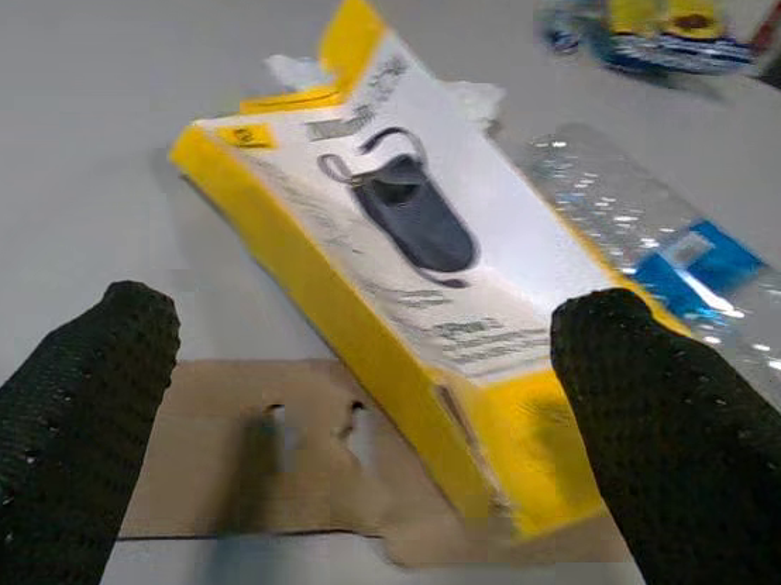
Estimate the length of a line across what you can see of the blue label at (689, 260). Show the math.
Actual size: about 2.2 cm
Opposite edges: (673, 242), (720, 295)
Size in the image = sqrt((720 - 673)^2 + (295 - 242)^2) = 71 px
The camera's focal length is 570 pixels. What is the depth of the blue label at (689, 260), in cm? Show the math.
Depth = focal length * actual size / size in the image = 570 * 2.2 / 71 = 17.7 cm
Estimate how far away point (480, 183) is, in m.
0.203
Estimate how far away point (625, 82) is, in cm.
39.9
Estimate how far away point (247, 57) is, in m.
0.312
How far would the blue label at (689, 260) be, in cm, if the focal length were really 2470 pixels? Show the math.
Depth = focal length * actual size / size in the image = 2470 * 2.2 / 71 = 76.5 cm
